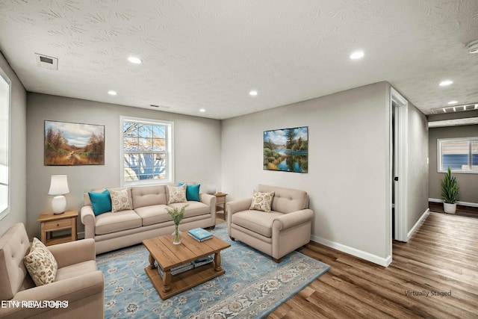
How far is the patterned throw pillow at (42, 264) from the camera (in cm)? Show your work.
Endpoints: (32, 240), (55, 280)
True span ≈ 37.6 cm
Apparent span = √((55 − 32)² + (280 − 240)²) = 46 px
Focal length ≈ 210 px
Distance from the camera = focal length × true span / apparent span = 210 × 37.6 / 46 = 171.7 cm
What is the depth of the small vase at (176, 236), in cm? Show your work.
Endpoints: (178, 229), (178, 244)
True span ≈ 19.8 cm
Apparent span = 244 − 229 = 15 px
Distance from the camera = focal length × true span / apparent span = 210 × 19.8 / 15 = 277.2 cm
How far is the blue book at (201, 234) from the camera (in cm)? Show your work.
Endpoints: (187, 231), (212, 236)
True span ≈ 34.6 cm
Apparent span = √((212 − 187)² + (236 − 231)²) = 25 px
Distance from the camera = focal length × true span / apparent span = 210 × 34.6 / 25 = 290.6 cm
